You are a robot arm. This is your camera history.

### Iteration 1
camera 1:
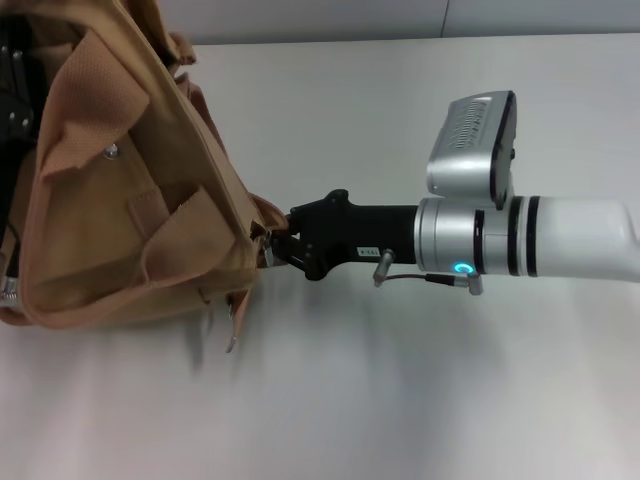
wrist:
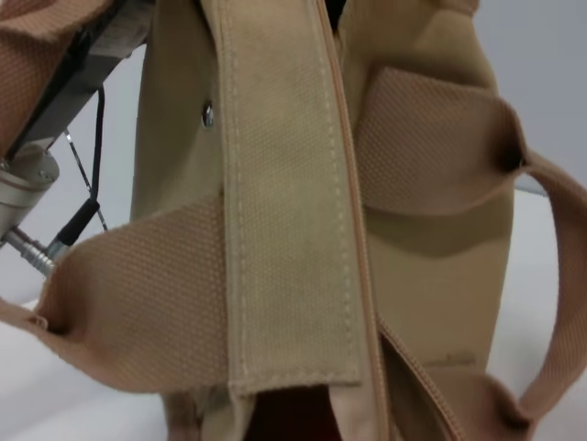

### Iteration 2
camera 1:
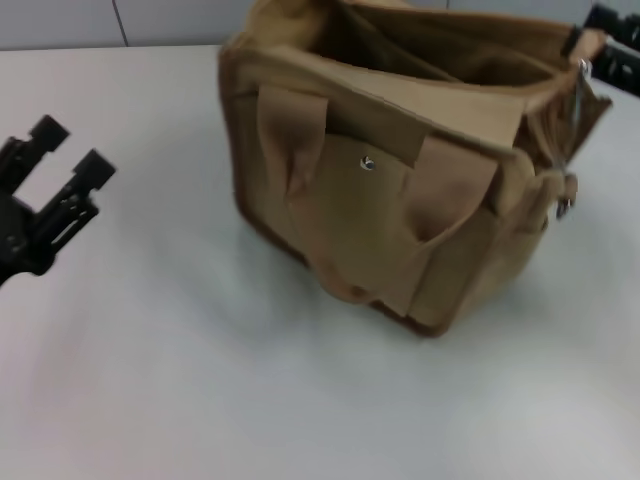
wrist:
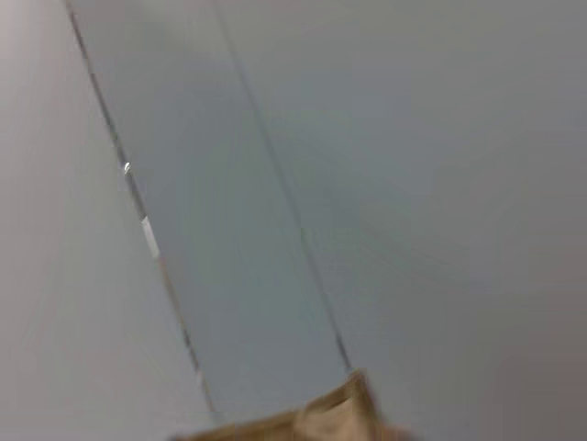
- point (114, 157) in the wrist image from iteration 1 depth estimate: 26.3 in
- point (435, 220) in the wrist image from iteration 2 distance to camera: 20.3 in
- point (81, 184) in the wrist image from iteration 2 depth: 36.6 in
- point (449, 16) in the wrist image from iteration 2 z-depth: 17.5 in
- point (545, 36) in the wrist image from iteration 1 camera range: 20.6 in
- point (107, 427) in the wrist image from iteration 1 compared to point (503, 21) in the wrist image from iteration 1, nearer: point (107, 427) in the wrist image from iteration 1
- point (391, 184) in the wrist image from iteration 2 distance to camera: 21.3 in
